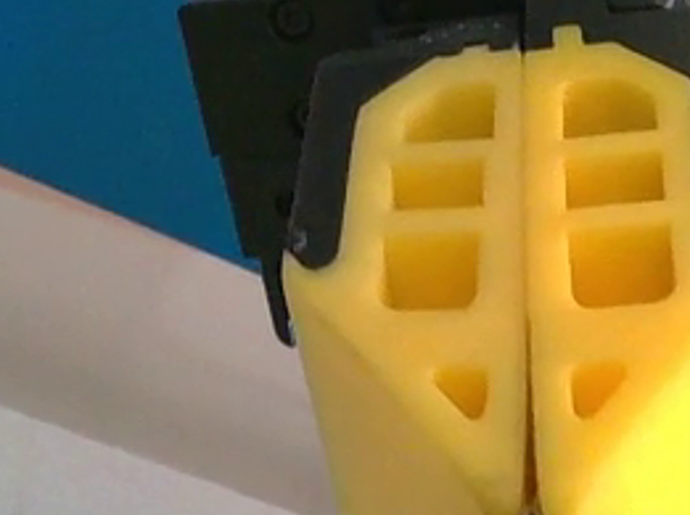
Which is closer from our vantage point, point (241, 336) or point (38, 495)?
point (38, 495)

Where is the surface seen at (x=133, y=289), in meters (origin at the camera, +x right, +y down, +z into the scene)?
(-0.144, 0.022, 0.737)

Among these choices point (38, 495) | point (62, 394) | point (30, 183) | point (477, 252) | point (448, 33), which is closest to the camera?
point (477, 252)

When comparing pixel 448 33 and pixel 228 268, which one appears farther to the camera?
pixel 228 268

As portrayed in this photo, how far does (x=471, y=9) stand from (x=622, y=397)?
73mm

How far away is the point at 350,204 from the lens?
11.2 centimetres

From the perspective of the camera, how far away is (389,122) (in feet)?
0.394

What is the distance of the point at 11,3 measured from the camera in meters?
0.664

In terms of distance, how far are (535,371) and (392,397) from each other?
1.3 cm

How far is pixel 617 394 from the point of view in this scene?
89 mm

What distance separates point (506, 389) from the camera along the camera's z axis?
0.092 metres

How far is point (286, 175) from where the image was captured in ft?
0.531

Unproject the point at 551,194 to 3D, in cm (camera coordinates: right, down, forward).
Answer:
(2.1, -0.7, 10.6)

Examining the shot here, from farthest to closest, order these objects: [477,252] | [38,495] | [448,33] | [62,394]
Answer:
1. [62,394]
2. [38,495]
3. [448,33]
4. [477,252]

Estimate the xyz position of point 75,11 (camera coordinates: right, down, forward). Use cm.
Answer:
(-16.6, -15.3, 66.3)

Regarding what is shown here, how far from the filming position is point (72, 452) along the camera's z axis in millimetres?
689

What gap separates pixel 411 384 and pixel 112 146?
24.71 inches

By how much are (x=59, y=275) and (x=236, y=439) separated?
0.174 meters

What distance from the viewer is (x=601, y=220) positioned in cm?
10.3

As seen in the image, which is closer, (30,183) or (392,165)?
(392,165)

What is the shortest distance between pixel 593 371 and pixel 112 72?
2.041 ft

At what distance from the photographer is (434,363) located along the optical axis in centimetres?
9.5

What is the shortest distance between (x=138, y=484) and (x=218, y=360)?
0.355 ft
